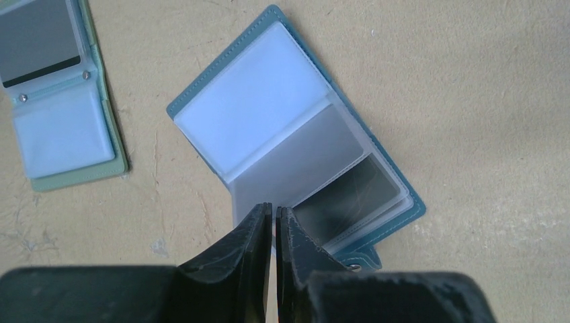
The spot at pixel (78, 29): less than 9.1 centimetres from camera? No.
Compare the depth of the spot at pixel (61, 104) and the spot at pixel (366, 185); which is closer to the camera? Between the spot at pixel (61, 104) and the spot at pixel (366, 185), the one closer to the camera is the spot at pixel (366, 185).
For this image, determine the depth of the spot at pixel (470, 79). From where the picture was taken, the spot at pixel (470, 79) is about 16.5 centimetres away.
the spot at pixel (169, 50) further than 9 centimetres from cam Yes.
